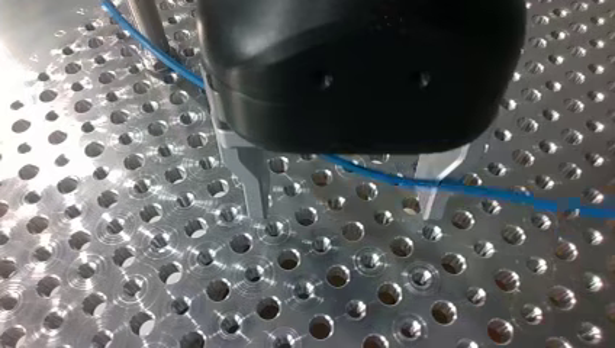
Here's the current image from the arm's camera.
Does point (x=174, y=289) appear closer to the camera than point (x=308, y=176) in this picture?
Yep
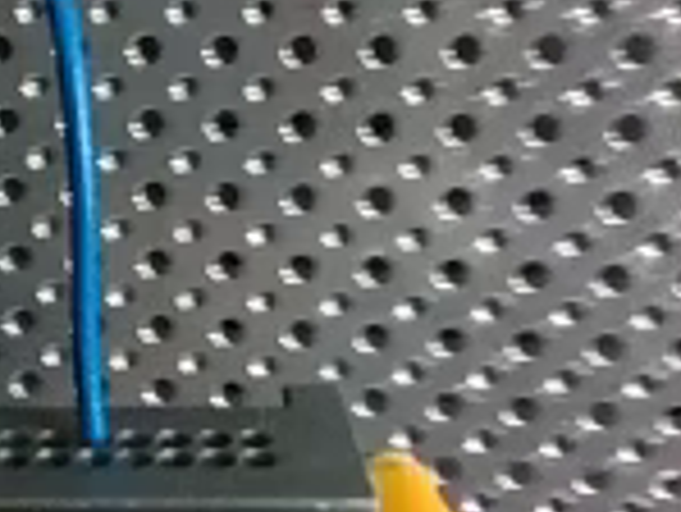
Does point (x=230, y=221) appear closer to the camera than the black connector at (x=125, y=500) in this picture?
Nope
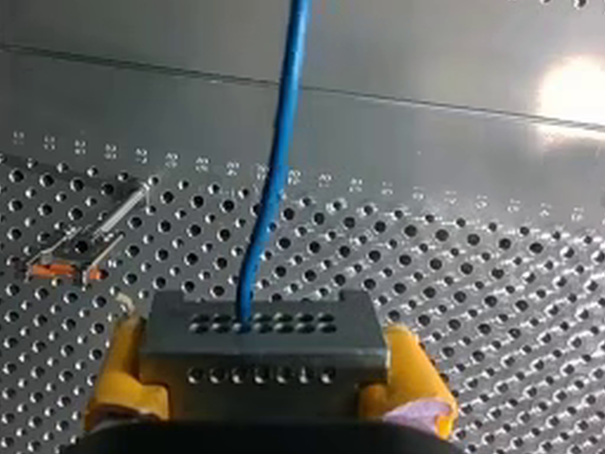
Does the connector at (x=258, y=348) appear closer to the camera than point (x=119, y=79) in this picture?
Yep
